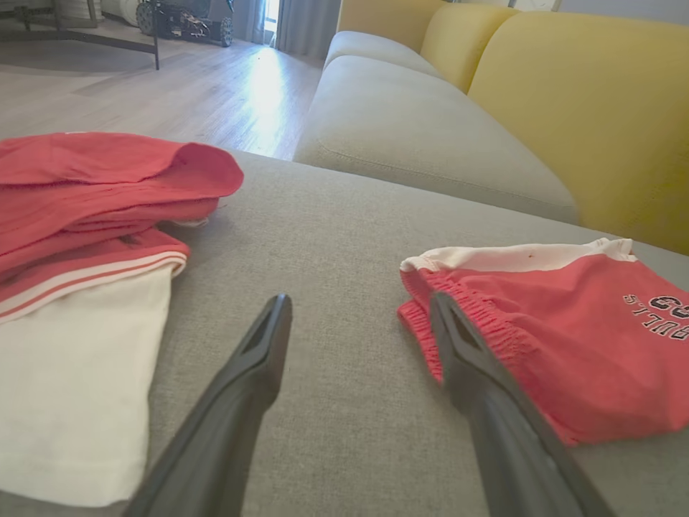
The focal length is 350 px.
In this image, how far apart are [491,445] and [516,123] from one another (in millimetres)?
1188

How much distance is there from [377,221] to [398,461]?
0.707ft

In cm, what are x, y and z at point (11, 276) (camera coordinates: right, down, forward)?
(-18.4, 1.0, 19.4)

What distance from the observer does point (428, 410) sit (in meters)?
0.188

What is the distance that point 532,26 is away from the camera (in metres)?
1.099

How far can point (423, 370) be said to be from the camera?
0.679 feet

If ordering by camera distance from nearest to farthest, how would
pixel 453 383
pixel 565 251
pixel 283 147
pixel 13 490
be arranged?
pixel 453 383
pixel 13 490
pixel 565 251
pixel 283 147

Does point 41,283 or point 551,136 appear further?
point 551,136

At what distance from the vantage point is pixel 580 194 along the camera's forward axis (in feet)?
2.380

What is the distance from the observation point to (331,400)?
183 millimetres

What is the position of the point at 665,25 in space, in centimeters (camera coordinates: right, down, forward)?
(64.2, -46.9, 65.7)

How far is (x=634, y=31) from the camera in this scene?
70.4cm

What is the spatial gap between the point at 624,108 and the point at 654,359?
0.656m

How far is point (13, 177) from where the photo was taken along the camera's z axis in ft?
0.648

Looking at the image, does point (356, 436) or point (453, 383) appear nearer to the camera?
point (453, 383)

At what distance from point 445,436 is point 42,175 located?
0.267 m

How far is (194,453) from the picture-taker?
5.9 cm

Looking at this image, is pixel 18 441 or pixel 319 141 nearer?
pixel 18 441

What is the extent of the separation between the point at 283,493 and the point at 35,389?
122 mm

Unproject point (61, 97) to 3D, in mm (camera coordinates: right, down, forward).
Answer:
(-1094, -624, 1375)

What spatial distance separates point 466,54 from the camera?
1.562m

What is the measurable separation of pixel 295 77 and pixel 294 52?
1.026 meters

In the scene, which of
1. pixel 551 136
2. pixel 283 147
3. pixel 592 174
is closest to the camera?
pixel 592 174
